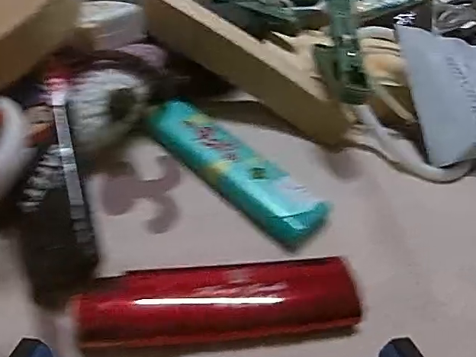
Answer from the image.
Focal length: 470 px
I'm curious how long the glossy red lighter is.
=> 3.1 inches
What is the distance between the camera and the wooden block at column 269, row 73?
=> 6.9 inches
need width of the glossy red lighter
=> 0.8 inches
